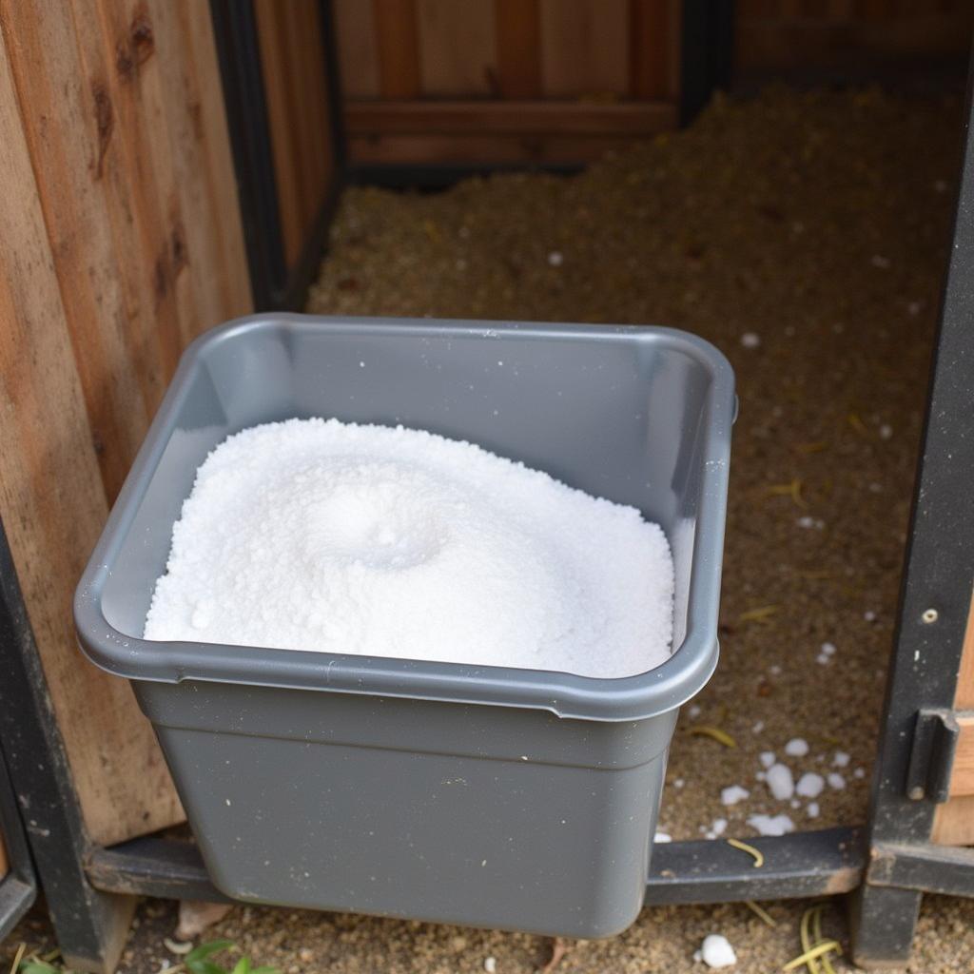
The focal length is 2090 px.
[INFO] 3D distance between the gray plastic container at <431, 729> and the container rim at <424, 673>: 0.2 feet.
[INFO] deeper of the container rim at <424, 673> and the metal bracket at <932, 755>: The metal bracket.
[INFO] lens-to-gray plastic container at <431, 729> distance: 3.8 feet.
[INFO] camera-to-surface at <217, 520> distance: 4.2 feet.
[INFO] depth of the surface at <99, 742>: 4.5 feet.
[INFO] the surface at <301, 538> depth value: 4.0 feet.
